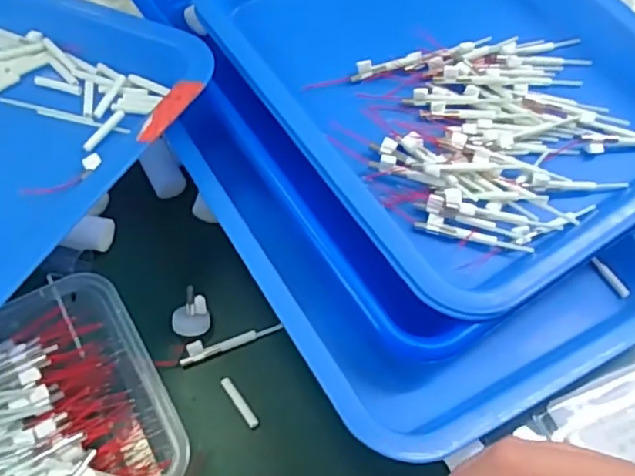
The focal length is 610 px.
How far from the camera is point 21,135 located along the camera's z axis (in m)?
0.340

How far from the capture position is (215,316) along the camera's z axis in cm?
35.7

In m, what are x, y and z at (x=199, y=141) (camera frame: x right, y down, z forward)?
(-0.070, -0.058, 0.363)

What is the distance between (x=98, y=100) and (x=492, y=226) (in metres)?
0.237

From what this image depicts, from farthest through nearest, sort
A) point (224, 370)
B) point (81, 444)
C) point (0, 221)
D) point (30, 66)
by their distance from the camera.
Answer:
point (30, 66) > point (224, 370) > point (0, 221) > point (81, 444)

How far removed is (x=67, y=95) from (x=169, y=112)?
0.088 metres

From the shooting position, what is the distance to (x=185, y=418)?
0.323 metres

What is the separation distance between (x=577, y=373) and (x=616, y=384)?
0.175 feet

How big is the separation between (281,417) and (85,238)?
0.157 meters

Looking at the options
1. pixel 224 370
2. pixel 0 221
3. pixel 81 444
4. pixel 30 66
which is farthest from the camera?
pixel 30 66

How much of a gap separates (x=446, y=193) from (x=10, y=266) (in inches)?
8.84

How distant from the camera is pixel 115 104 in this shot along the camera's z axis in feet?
1.160

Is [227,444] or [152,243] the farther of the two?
[152,243]

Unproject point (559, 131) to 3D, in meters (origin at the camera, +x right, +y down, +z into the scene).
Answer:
(0.144, -0.064, 0.364)

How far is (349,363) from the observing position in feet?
1.034

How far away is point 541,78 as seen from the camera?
377mm

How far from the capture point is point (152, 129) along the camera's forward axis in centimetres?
30.7

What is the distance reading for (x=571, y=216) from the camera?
1.097ft

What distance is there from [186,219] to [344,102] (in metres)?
0.125

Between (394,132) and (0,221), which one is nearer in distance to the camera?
(0,221)

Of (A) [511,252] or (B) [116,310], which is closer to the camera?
(B) [116,310]

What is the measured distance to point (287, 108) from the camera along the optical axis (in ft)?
1.142

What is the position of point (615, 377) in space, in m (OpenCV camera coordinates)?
(0.164, 0.076, 0.336)
